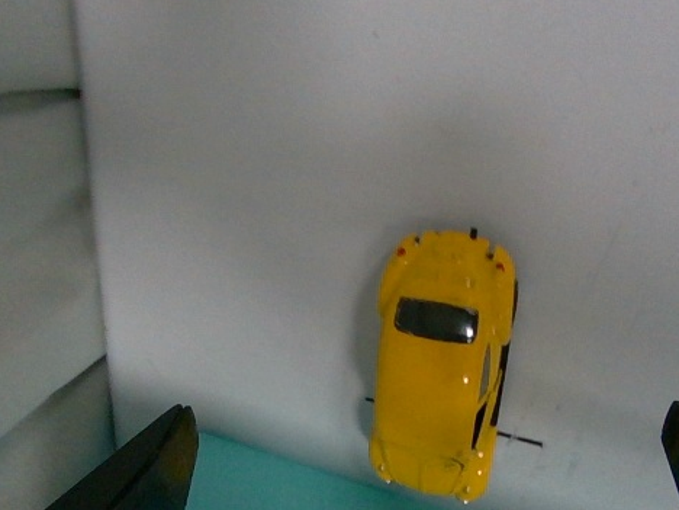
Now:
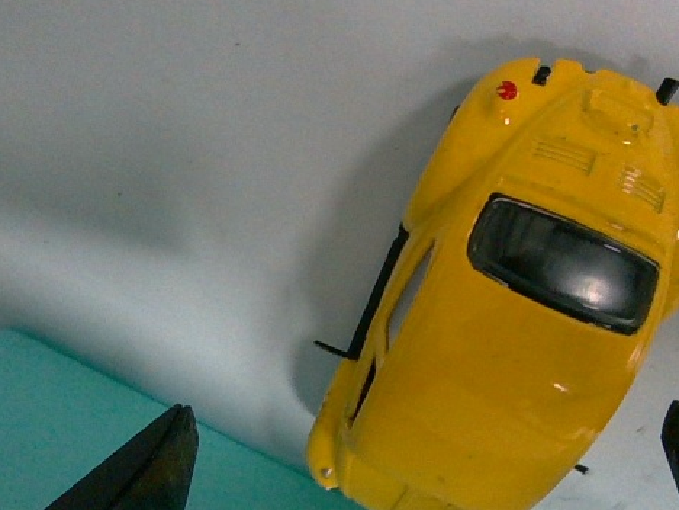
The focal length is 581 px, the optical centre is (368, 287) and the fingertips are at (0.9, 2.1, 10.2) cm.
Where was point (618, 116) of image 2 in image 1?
[448, 252]
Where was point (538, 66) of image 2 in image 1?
[414, 237]
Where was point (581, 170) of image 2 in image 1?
[433, 279]
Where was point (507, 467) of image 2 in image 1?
[444, 423]
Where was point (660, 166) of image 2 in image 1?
[470, 268]
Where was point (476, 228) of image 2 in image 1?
[396, 314]
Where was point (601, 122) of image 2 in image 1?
[440, 256]
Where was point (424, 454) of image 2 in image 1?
[405, 426]
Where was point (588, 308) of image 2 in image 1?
[449, 336]
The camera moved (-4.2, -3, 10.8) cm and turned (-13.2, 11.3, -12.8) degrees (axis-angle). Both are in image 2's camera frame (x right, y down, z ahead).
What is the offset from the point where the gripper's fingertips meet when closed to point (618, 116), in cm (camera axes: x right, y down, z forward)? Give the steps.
Match in image 1: (448, 252)
Lens distortion: small
With the camera's turn undone = (448, 252) rotated by (13.2, -11.3, 12.8) degrees = (355, 121)
Shift in x = 355 - 618 = -263 px
Pixels from centre = 355 - 368 = -13 px
Depth = (focal length × move right - pixels from centre × move ahead) / shift = (581 × (-4.2) - (-13) × 10.8) / (-263) = (-2440.2 - (-140.4)) / (-263) = -2299.8 / (-263) = 8.7 cm
Right of the camera = (x - centre x) × depth / focal length = (618 - 368) × 8.7 / 581 = 3.7 cm
Down from the camera = (y - centre y) × depth / focal length = (116 - 287) × 8.7 / 581 = -2.6 cm
Offset = (right, down, depth) - fingertips = (3.7, -2.6, 8.7) - (0.9, 2.1, 10.2) = (2.8, -4.7, -1.5) cm
Would the fingertips close on that exact spot? no
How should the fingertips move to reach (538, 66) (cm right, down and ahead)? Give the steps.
Match in image 1: (414, 237)
Lens distortion: small
With the camera's turn undone = (414, 237) rotated by (13.2, -11.3, 12.8) degrees = (325, 96)
Shift in x = 325 - 538 = -213 px
Pixels from centre = 325 - 368 = -43 px
Depth = (focal length × move right - pixels from centre × move ahead) / shift = (581 × (-4.2) - (-43) × 10.8) / (-213) = (-2440.2 - (-464.4)) / (-213) = -1975.8 / (-213) = 9.3 cm
Right of the camera = (x - centre x) × depth / focal length = (538 - 368) × 9.3 / 581 = 2.7 cm
Down from the camera = (y - centre y) × depth / focal length = (66 - 287) × 9.3 / 581 = -3.5 cm
Offset = (right, down, depth) - fingertips = (2.7, -3.5, 9.3) - (0.9, 2.1, 10.2) = (1.8, -5.6, -0.9) cm
Would the fingertips close on that exact spot? no
